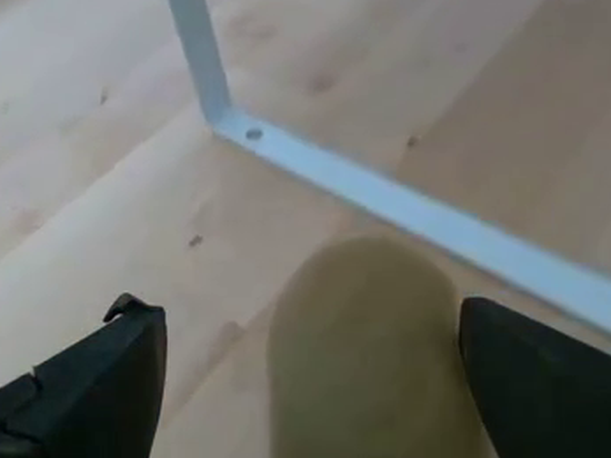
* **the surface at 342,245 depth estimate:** 18.7 centimetres.
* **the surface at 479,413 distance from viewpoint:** 10.1 centimetres.
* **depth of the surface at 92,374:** 7.1 centimetres.
